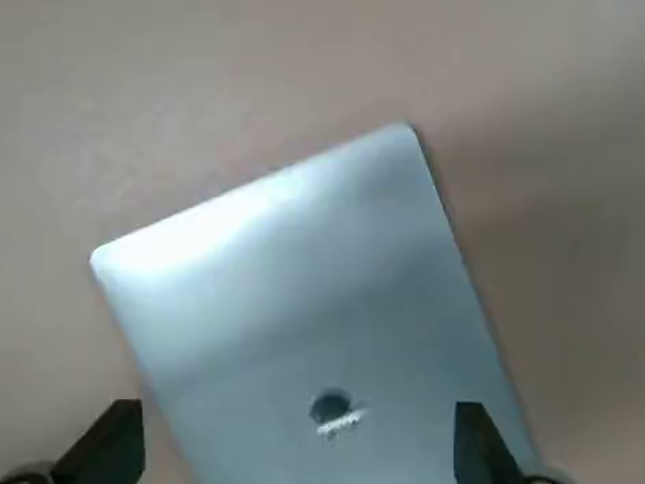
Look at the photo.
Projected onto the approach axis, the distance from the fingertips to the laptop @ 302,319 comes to 0.18 m.
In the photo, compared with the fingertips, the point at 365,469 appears lower.
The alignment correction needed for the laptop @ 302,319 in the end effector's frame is 0.01 m left and 0.02 m down.
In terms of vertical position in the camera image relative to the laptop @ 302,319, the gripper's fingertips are further down.
